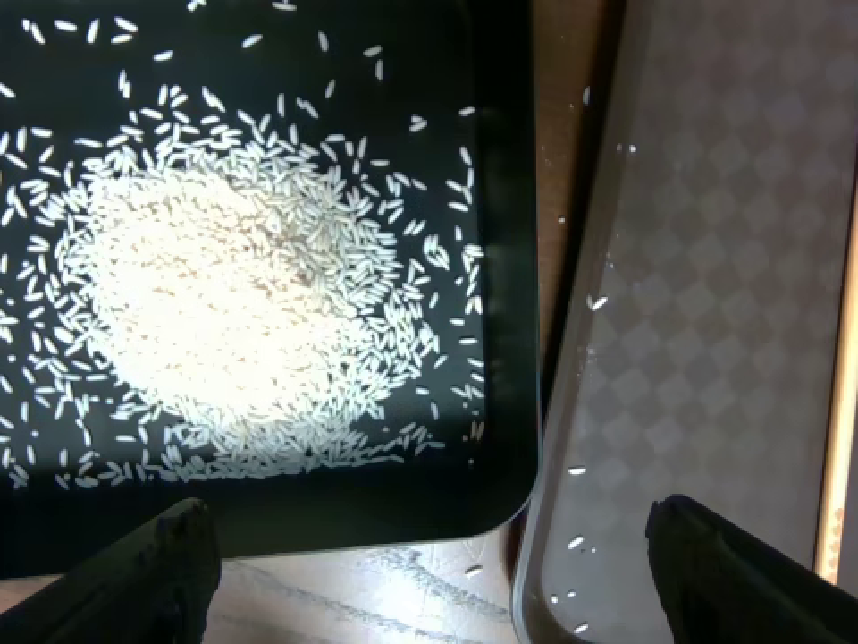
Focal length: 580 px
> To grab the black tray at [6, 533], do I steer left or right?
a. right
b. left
b
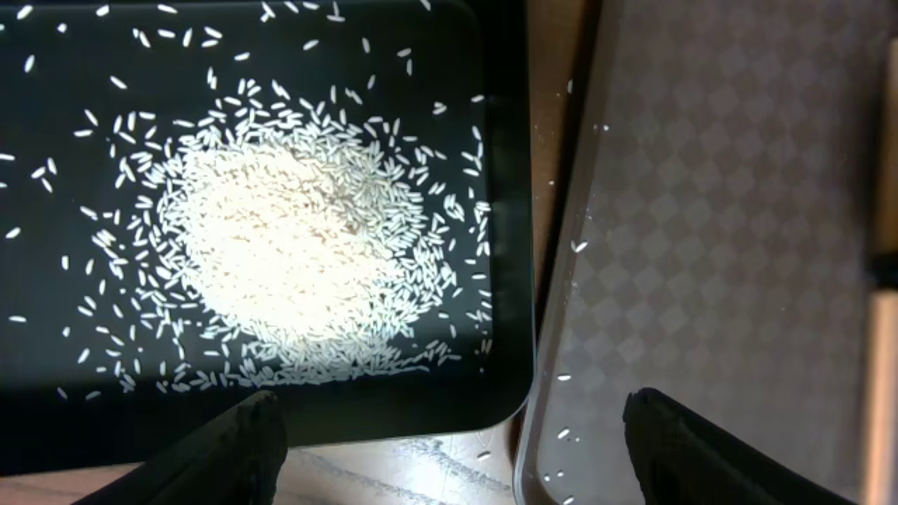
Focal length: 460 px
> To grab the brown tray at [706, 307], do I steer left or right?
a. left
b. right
b
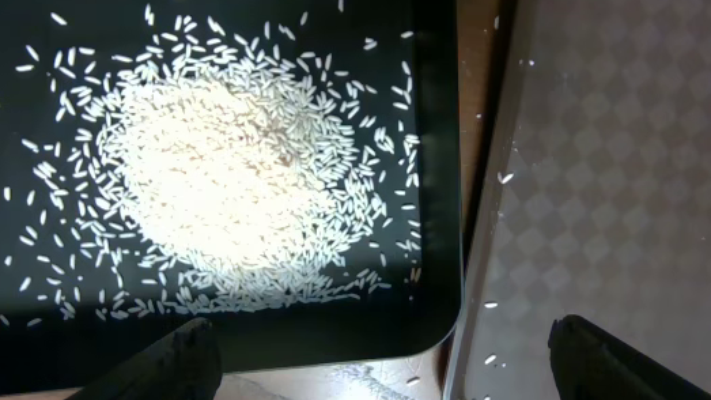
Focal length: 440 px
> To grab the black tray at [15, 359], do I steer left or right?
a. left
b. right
a
